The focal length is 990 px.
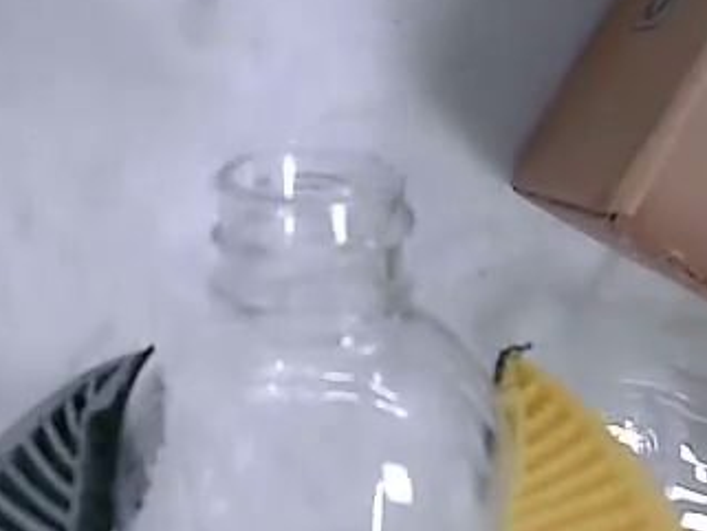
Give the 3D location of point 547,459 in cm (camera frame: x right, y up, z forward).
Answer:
(2.1, -2.1, 11.1)

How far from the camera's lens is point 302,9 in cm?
20.3

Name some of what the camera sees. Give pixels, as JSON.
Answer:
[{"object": "open-necked bottle", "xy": [311, 499]}]

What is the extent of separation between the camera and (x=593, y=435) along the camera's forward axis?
0.11 m

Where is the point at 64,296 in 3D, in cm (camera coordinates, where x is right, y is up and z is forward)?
(-6.0, -0.6, 20.2)

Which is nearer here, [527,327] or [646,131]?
[646,131]

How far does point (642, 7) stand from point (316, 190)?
73 mm

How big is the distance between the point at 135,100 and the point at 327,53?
41 millimetres

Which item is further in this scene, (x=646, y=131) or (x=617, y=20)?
(x=617, y=20)

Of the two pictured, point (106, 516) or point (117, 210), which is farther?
point (117, 210)

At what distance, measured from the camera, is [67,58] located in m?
0.20

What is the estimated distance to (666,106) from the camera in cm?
16.6

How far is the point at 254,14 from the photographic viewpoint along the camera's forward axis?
0.661 feet

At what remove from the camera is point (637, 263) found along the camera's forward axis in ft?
0.70

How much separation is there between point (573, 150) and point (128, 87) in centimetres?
8.9

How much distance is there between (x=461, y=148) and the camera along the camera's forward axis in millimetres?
211

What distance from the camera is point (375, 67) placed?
0.678 ft

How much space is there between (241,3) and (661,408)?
0.12m
